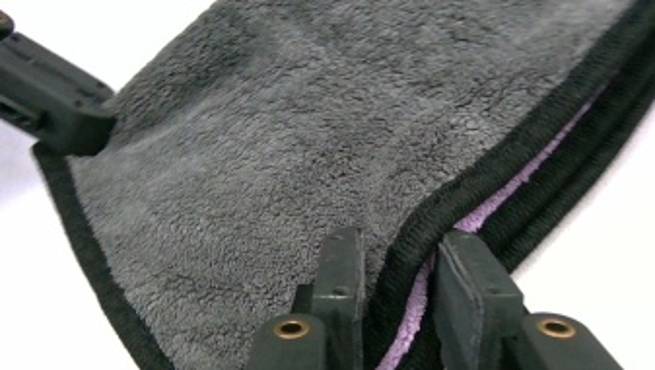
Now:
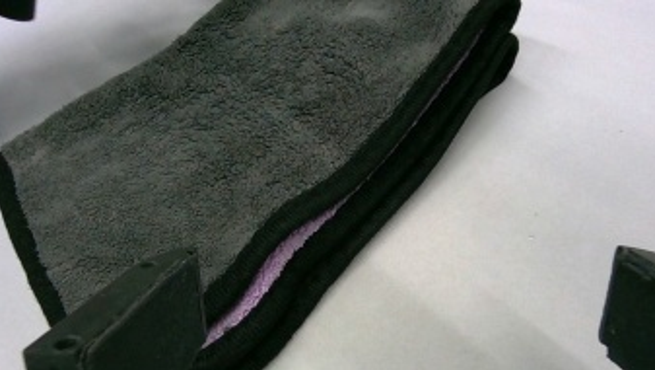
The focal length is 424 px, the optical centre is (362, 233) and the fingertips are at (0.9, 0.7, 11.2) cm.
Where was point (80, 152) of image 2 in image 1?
[146, 143]
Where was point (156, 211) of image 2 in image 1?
[259, 219]
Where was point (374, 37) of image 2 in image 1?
out of view
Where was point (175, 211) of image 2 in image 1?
[286, 220]
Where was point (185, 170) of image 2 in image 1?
[286, 163]
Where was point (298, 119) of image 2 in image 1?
[425, 95]
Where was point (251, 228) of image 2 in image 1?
[382, 244]
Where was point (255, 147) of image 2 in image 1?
[376, 133]
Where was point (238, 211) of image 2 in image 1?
[367, 221]
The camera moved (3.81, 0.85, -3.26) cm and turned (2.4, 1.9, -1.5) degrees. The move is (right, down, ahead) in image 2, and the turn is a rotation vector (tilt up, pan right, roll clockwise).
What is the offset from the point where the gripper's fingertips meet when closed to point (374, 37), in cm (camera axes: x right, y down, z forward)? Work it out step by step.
Match in image 1: out of view, so can't triangulate
Depth by eye ≈ 17.9 cm
Right of the camera = (x - centre x) × depth / focal length = (374 - 362) × 17.9 / 424 = 0.5 cm
Down from the camera = (y - centre y) × depth / focal length = (37 - 233) × 17.9 / 424 = -8.3 cm
From the fingertips = (right, down, depth) - fingertips = (0.5, -8.3, 17.9) - (0.9, 0.7, 11.2) = (-0.4, -9.0, 6.7) cm
Is that point where the fingertips would close? no
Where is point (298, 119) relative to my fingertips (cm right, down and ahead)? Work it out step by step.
Match in image 1: (425, 95)
Lens distortion: small
With the camera's turn undone = (425, 95) rotated by (-2.4, -1.9, 1.5) degrees = (413, 116)
Parallax in x = 413 - 298 = 115 px
Pixels from centre = 413 - 362 = 51 px
Depth = (focal length × move right - pixels from centre × move ahead) / parallax = (424 × 3.81 - 51 × (-3.26)) / 115 = (1615.44 - (-166.26)) / 115 = 1781.7 / 115 = 15.5 cm
Right of the camera = (x - centre x) × depth / focal length = (298 - 362) × 15.5 / 424 = -2.3 cm
Down from the camera = (y - centre y) × depth / focal length = (119 - 233) × 15.5 / 424 = -4.2 cm
From the fingertips = (right, down, depth) - fingertips = (-2.3, -4.2, 15.5) - (0.9, 0.7, 11.2) = (-3.2, -4.9, 4.3) cm
Is that point where the fingertips would close? no
